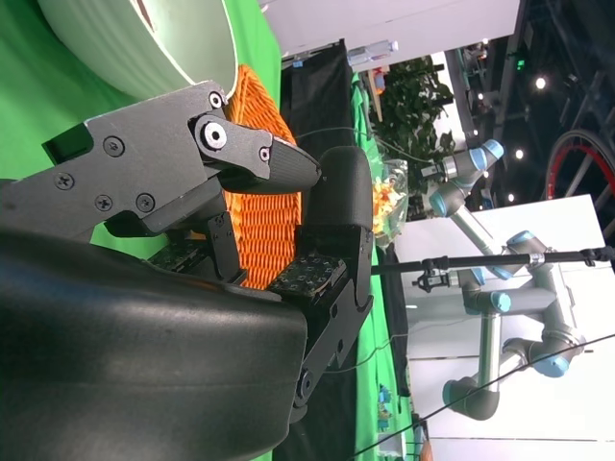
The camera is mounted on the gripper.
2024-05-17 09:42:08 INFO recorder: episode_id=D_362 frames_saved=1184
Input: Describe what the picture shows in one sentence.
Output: A black robotic gripper is seen close up over an orange woven basket and a pale round container on a green surface, with jointed robot arms and a plant in the background.
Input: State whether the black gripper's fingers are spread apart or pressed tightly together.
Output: The gripper's fingers are spread apart.
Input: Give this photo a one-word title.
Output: Robotics
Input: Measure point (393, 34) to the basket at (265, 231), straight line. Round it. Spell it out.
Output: eight feet
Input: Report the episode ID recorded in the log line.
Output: The episode ID is D_362.
